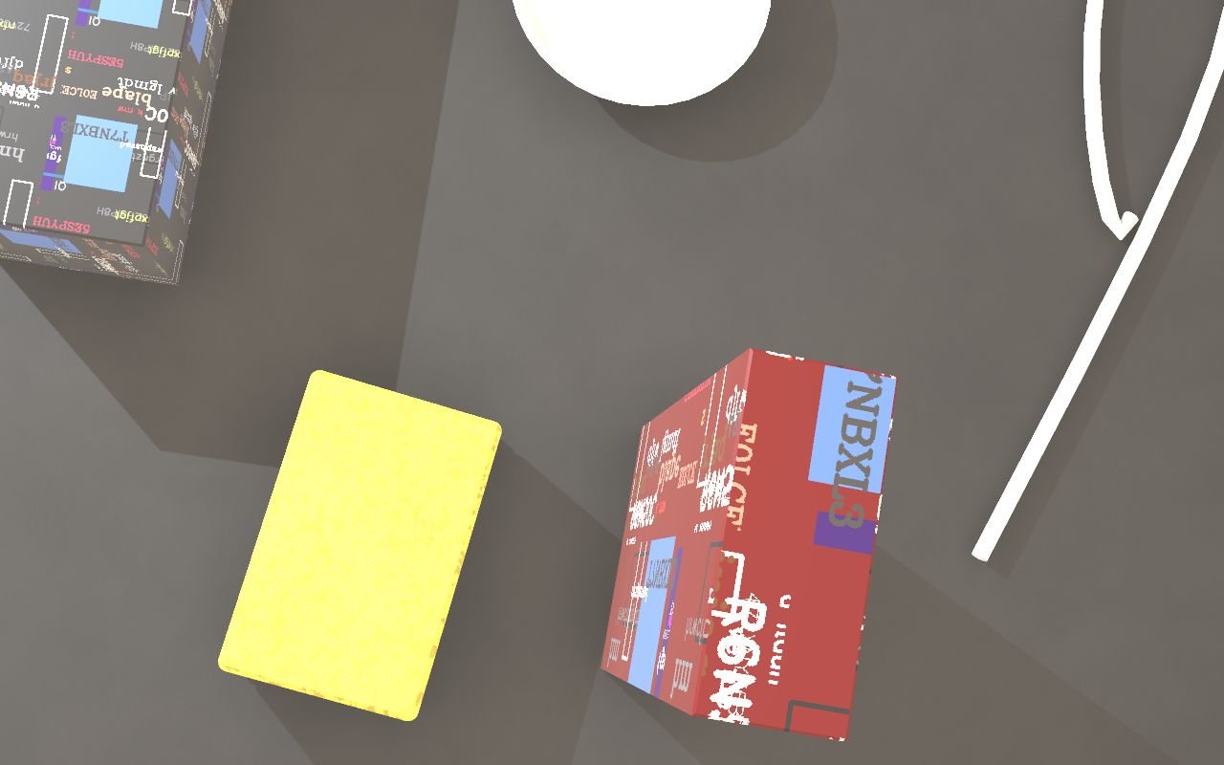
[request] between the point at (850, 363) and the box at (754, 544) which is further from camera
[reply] the point at (850, 363)
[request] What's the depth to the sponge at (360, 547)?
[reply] 49.1 centimeters
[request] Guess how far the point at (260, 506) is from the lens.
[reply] 52.4 centimeters
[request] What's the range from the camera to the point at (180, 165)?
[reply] 50.4 centimeters
